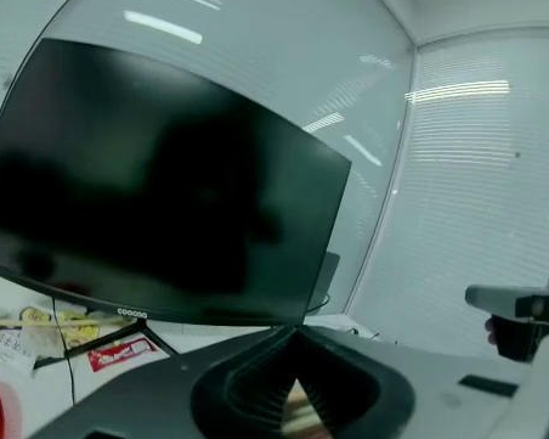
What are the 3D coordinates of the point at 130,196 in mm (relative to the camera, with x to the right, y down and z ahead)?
(-184, -33, 206)

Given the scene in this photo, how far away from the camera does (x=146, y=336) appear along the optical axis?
27.5 centimetres

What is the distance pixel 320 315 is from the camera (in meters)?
0.62

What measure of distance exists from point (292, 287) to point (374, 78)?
854 mm

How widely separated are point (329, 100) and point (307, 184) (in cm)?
40.1

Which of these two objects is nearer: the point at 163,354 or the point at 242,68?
the point at 163,354

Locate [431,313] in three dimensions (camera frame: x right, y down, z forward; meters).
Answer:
(0.539, 0.314, 0.452)

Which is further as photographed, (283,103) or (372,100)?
(372,100)

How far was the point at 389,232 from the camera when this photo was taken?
2.276 feet

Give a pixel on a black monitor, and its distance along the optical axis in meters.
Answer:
(165, 192), 0.224 meters

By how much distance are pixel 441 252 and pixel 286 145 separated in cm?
64.2

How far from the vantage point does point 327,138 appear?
0.54m

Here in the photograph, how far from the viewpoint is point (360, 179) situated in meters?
0.64

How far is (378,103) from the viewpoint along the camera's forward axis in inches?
24.71

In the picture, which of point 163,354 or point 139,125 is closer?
point 139,125

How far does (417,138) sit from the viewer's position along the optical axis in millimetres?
673

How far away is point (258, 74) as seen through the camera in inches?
16.48

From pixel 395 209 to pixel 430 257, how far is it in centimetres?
25.3
